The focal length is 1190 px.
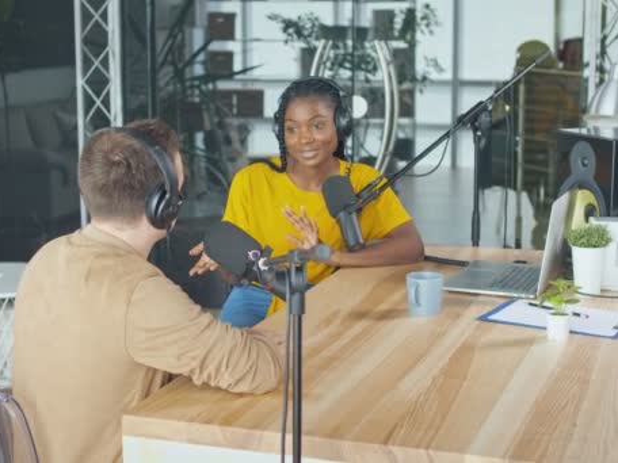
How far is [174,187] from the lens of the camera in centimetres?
202

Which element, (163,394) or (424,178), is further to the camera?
(424,178)

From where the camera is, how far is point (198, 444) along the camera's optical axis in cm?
195

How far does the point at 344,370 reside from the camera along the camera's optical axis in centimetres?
223

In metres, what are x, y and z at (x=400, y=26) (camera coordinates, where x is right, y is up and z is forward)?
(0.41, 0.92, 5.38)

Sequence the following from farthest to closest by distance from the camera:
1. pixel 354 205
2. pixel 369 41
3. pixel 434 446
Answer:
pixel 369 41
pixel 354 205
pixel 434 446

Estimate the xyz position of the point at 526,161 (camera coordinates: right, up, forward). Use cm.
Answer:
(98, 32, 543)

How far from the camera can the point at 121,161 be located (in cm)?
202

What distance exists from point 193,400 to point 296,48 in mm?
3748

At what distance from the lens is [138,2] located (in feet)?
18.6

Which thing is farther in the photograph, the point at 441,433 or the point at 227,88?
the point at 227,88

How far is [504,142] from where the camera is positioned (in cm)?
545

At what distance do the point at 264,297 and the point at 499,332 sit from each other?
2.77ft

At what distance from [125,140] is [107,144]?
0.10 ft

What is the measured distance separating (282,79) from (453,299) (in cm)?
300

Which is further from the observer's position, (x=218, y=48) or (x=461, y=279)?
(x=218, y=48)

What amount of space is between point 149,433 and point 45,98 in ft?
13.4

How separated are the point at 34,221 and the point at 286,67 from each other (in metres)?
1.50

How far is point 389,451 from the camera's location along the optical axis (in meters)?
1.85

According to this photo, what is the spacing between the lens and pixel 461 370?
7.34 feet

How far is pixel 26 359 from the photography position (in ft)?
6.85

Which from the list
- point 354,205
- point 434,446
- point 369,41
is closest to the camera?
point 434,446

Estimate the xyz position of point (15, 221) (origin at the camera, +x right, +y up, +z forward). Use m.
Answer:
(-1.48, 0.05, 5.96)
